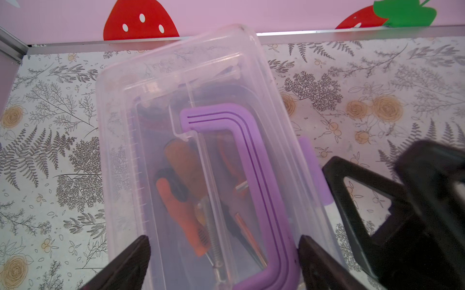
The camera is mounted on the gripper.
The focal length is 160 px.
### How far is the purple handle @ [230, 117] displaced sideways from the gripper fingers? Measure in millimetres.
right: 5 millimeters

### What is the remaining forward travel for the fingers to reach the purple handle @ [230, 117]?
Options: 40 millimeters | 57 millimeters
57 millimeters

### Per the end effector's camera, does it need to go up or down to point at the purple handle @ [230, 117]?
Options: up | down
up

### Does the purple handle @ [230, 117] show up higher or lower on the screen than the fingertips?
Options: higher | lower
higher

